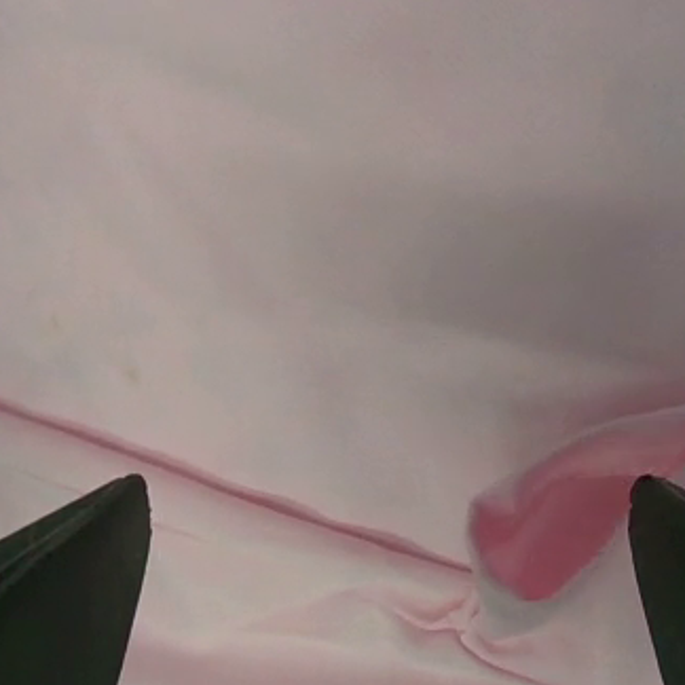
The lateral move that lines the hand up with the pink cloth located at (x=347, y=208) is 0.9cm to the left.
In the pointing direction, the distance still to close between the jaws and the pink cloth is 6.5cm.
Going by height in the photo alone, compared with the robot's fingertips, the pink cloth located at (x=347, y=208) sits higher.
